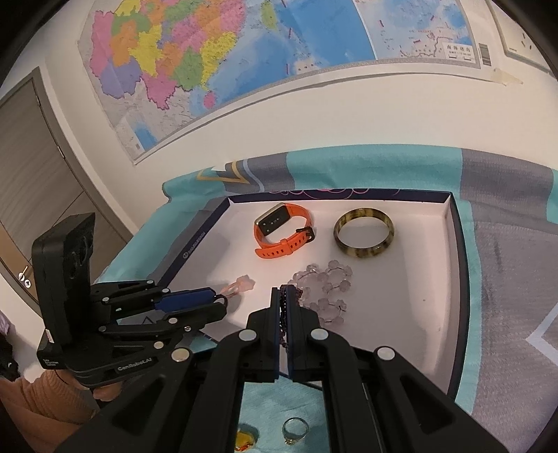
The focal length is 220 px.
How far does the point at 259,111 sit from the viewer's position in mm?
288

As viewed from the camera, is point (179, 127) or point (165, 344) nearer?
point (165, 344)

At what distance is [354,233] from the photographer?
21.0cm

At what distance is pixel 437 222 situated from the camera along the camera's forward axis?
174mm

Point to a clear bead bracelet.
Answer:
[324,289]

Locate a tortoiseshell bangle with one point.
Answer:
[364, 231]

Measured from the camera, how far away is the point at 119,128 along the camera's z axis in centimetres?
47.8

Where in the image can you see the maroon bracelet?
(284, 313)

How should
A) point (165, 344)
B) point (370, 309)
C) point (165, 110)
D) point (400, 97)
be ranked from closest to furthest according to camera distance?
point (165, 344) < point (370, 309) < point (400, 97) < point (165, 110)

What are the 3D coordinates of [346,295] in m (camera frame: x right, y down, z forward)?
(0.054, 0.045, 0.168)

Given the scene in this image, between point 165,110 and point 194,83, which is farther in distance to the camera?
point 165,110

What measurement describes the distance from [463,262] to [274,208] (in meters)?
0.203

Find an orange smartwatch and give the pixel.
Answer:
(282, 233)

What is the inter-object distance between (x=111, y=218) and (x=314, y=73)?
1.460m

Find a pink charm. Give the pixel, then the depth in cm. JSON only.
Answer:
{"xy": [241, 284], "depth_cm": 21.6}

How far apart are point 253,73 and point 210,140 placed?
176 millimetres

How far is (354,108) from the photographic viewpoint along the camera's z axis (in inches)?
8.80

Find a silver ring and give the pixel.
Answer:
(295, 430)

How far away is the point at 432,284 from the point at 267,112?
1.014ft

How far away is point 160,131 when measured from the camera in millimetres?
417

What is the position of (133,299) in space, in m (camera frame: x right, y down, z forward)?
(-0.135, 0.054, 0.157)

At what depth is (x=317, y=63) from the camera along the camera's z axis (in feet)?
0.641

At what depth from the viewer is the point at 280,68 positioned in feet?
0.719
